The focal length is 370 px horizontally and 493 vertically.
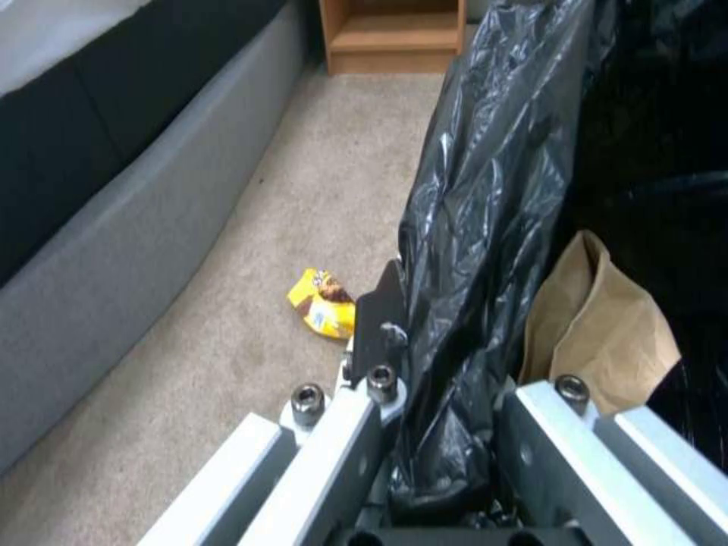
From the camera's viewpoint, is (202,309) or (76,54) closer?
(76,54)

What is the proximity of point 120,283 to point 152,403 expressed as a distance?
0.146m

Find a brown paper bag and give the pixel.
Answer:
(600, 327)

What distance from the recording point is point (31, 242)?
0.451m

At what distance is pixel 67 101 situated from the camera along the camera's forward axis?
0.459 meters

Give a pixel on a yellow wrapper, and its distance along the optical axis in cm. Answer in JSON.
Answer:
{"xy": [322, 303], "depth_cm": 57.1}

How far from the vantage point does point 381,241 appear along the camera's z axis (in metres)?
0.681

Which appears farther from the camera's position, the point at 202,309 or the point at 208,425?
the point at 202,309

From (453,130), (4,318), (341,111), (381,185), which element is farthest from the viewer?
(341,111)

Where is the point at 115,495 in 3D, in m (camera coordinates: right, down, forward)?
(-0.318, 0.209, 0.468)

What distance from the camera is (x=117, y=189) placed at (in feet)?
1.744

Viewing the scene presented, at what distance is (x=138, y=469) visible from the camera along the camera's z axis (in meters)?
0.484

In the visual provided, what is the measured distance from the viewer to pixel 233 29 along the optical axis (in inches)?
29.12

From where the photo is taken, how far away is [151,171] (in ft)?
1.853

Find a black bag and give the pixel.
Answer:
(478, 228)

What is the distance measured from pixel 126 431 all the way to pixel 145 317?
0.152 m

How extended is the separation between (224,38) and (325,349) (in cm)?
51.1

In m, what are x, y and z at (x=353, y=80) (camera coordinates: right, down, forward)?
(-0.031, -0.433, 1.077)

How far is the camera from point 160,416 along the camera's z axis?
526mm

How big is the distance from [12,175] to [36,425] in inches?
10.59
